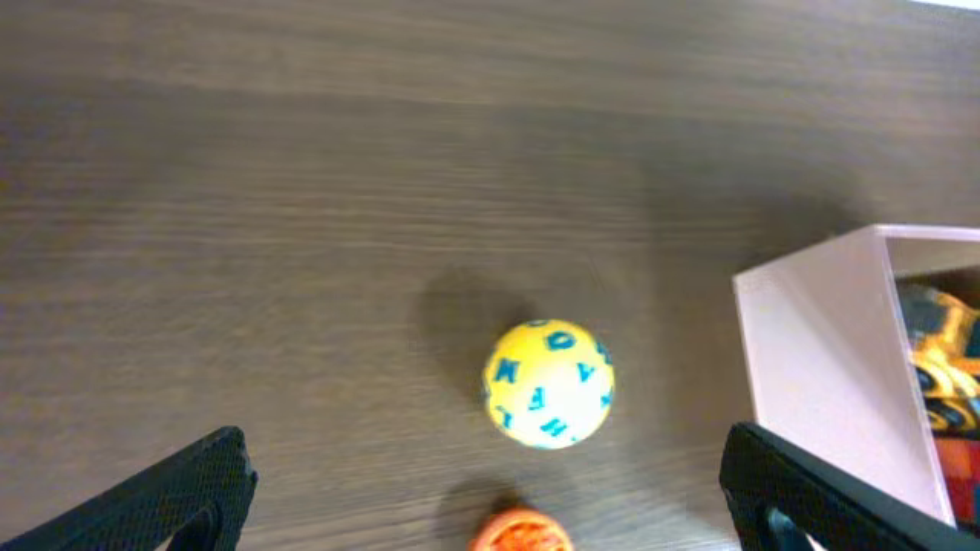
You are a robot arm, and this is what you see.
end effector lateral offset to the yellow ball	27 mm right
